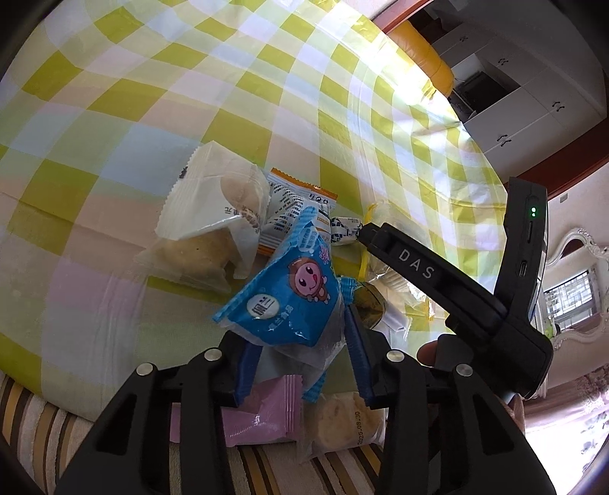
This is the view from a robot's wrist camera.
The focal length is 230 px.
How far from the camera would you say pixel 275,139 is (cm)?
about 20.2cm
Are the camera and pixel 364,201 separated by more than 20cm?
yes
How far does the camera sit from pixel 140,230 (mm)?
about 107mm
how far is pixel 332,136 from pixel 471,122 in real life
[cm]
about 238.1cm
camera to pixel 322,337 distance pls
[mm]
about 105mm
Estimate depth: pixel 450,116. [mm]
about 454mm
